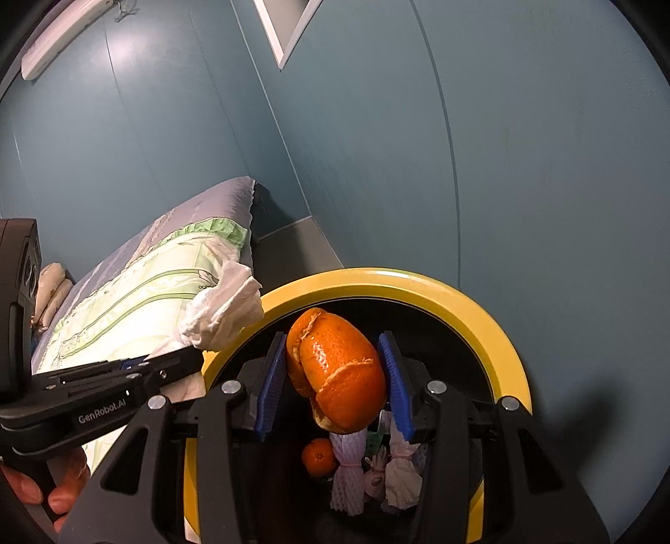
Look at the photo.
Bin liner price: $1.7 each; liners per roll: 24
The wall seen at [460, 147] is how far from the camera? About 16.4 centimeters
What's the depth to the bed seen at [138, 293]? About 42.0 centimeters
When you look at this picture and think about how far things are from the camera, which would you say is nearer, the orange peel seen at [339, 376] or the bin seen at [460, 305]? The orange peel
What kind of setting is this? a bedroom with blue walls
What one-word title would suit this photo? Disposal
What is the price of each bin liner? $1.7
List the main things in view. gripper, orange peel, bin, bedding, walls
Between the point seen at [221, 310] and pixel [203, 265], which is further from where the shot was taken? Pixel [203, 265]
